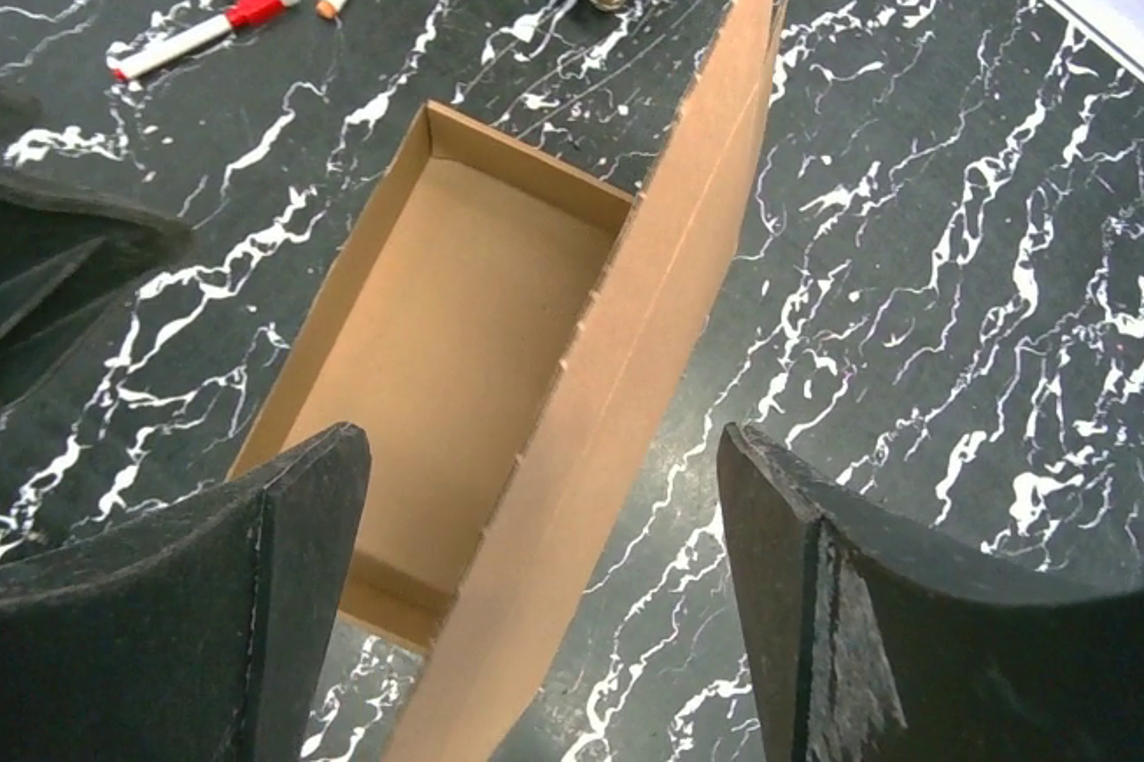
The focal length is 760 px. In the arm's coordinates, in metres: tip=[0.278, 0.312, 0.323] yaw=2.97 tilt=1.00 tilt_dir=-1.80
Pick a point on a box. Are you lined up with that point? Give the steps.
Box: at (512, 305)
Where the gripper would land if lowered straight down: (512, 441)
Offset right in the image ≈ -0.001 m
Offset up in the image ≈ 0.081 m
Image right, in the arm's axes = (cos(yaw), sin(yaw)) = (cos(2.97), sin(2.97)) = (-0.985, 0.171)
Image up, in the arm's axes = (-sin(yaw), cos(yaw)) = (-0.171, -0.985)
Move = offset right × image right + offset up × image up = -0.001 × (-0.985, 0.171) + 0.081 × (-0.171, -0.985) = (-0.013, -0.080) m
Target = tip + move = (0.278, 0.312) + (-0.013, -0.080) = (0.265, 0.232) m
Distance to move = √((-0.013)² + (-0.080)²) = 0.081 m
Lined up (within 0.02 m)? 0.081 ≥ 0.02, so no
